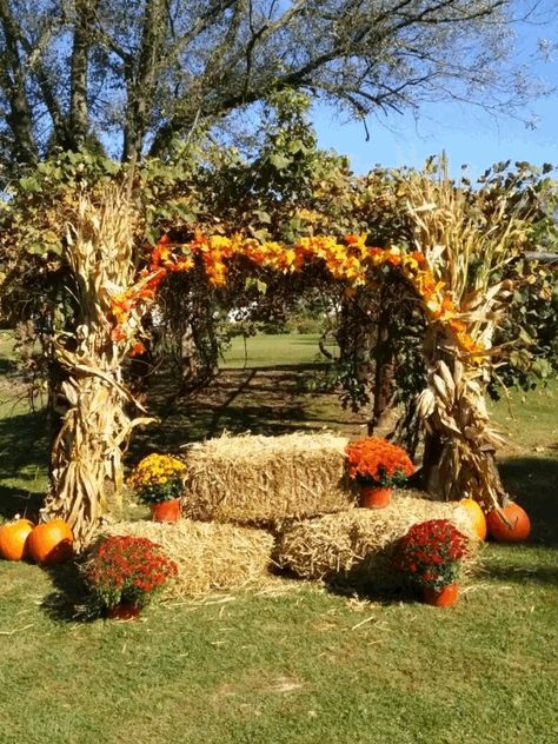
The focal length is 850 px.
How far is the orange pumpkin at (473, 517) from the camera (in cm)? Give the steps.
Edges: (462, 498), (485, 540)
Actual size ≈ 38.1 cm
Size in the image = sqrt((485 - 462)^2 + (540 - 498)^2) = 48 px
Depth = focal length * actual size / size in the image = 850 * 38.1 / 48 = 674.7 cm
